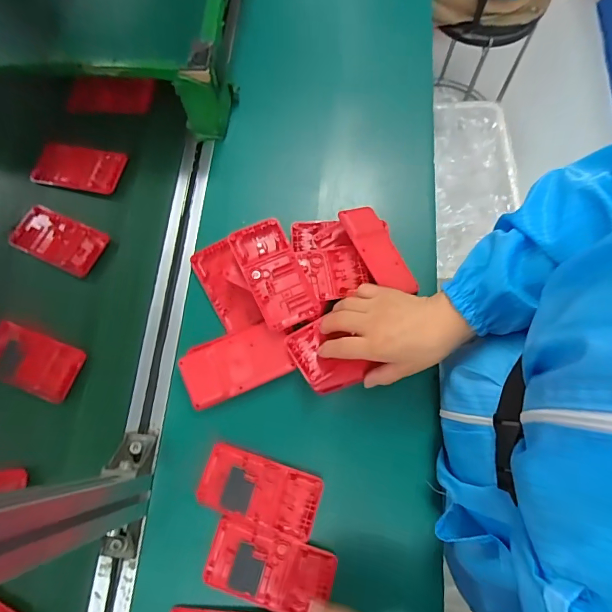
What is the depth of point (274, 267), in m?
0.422
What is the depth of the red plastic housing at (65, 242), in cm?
50.2
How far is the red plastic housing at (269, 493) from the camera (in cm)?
39.9
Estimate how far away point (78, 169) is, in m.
0.538
